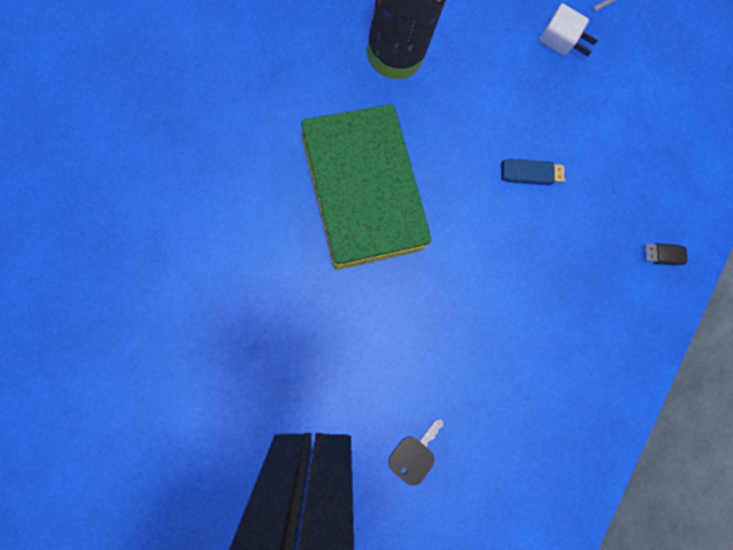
Prompt: The plug at <531, 171> is how far from the camera?
Response: 0.388 m

Prompt: How far would I have to move to get from the sponge at <364, 186> to the plug at <531, 171> in a straight line?
Response: 0.138 m

Prompt: Would you say the key at <414, 456> lies more than 0.6 m from where the camera is?
Response: No

Prompt: Compute the depth of the point at <563, 347> in camera coordinates.
Response: 0.374 m

